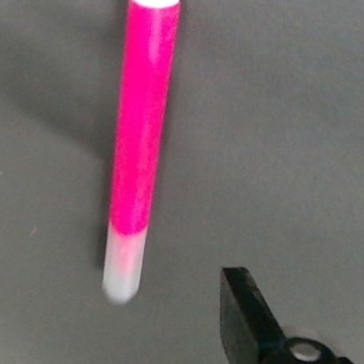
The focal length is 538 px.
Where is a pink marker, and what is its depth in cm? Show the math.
Pixel: (141, 136)
Opposite edges: (116, 137), (161, 142)
Size in pixels = √((161 − 116)² + (142 − 137)²) = 45 px
Physical size ≈ 1.6 cm
Depth = focal length × physical size / size in pixels = 538 × 1.6 / 45 = 19.1 cm
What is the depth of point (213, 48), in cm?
17.6
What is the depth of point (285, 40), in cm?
17.1
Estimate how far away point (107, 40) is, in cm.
18.2
